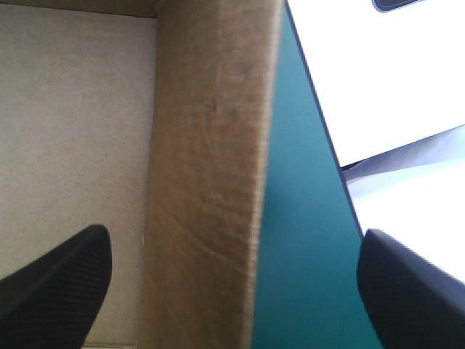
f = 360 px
What's the straight-line gap from fingertip to the tray at x=73, y=131 in metres? Answer in JSON. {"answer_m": 0.122}
